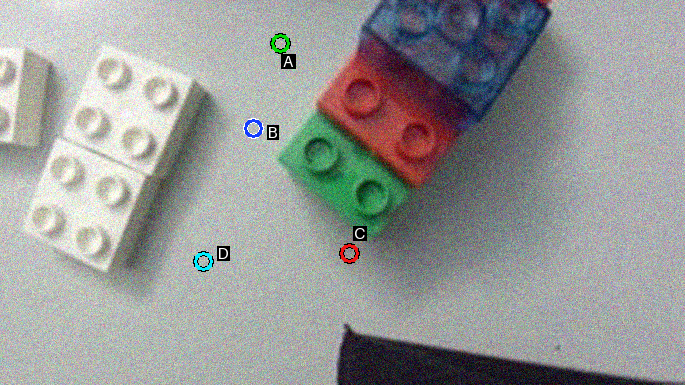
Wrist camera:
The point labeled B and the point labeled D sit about 4.4 cm from each other.
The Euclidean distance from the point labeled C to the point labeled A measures 6.9 cm.
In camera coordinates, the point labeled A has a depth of 18.7 cm.
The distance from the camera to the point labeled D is 18.4 cm.
